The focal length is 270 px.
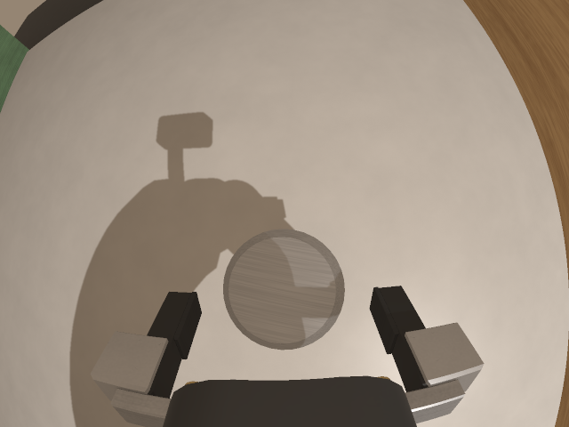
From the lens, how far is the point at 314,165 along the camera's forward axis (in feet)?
0.853

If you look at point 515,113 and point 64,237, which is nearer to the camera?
point 515,113

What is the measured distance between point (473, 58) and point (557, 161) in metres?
0.298

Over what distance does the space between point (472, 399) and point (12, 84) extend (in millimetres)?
1106

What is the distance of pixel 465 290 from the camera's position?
0.216 meters

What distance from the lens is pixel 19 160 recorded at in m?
0.338

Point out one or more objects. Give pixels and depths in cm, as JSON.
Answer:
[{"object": "can", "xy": [284, 289], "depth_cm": 10.9}]

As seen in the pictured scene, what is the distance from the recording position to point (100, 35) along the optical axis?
14.69 inches

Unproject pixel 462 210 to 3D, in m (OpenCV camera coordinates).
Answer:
(0.176, -0.003, 0.232)

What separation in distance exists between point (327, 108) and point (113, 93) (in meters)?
0.308

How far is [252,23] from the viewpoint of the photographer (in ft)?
1.029

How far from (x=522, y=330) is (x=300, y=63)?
0.392 m

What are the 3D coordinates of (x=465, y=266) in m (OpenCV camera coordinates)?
(0.174, 0.051, 0.221)

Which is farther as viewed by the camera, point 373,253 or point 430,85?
point 430,85

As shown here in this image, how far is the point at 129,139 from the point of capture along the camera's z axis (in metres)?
0.298

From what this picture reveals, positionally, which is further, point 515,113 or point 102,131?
point 102,131

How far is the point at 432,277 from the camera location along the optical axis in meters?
0.224

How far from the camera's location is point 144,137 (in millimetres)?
295
